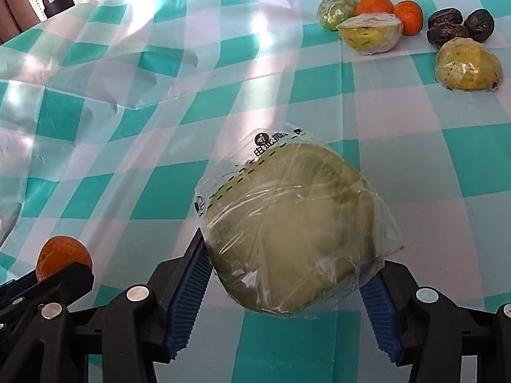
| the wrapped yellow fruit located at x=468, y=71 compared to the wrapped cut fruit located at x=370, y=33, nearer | the wrapped yellow fruit |
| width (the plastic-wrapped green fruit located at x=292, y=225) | 60 millimetres |
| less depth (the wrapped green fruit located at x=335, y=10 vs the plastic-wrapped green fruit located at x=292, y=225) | the plastic-wrapped green fruit |
